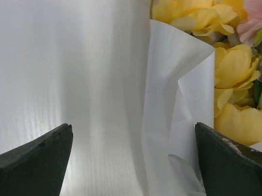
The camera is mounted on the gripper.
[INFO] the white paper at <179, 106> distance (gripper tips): 0.04 metres
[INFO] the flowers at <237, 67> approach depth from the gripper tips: 0.04 metres
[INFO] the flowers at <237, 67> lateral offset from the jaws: 0.08 metres right
